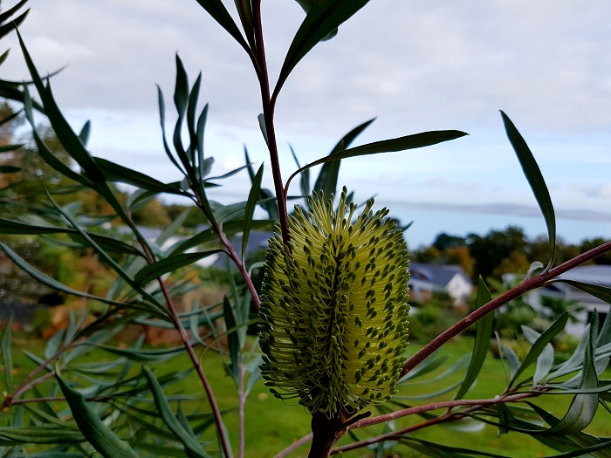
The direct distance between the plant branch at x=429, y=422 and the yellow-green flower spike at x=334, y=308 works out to 73 millimeters.
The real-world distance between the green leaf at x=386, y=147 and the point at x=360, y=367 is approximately 102 millimeters.
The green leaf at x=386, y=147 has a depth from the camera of 370 millimeters.
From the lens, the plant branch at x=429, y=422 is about 384 millimeters away.
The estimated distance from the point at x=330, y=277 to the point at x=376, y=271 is 21 millimeters.
